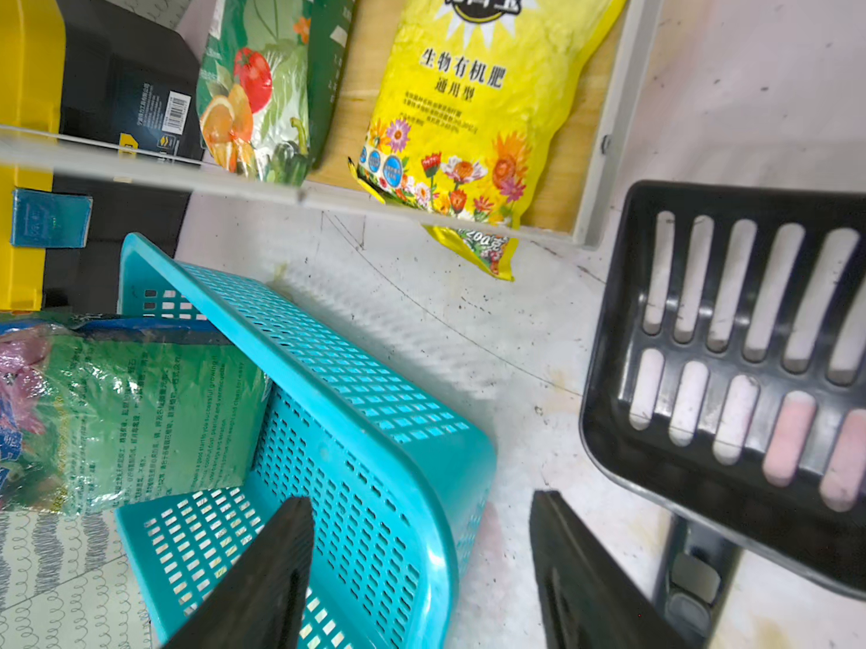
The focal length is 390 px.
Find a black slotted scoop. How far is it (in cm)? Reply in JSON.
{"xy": [782, 404], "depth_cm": 14.6}
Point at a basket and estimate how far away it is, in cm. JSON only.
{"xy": [362, 446], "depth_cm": 14.8}
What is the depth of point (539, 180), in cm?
16.7
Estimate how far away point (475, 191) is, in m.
0.163
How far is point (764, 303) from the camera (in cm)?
14.4
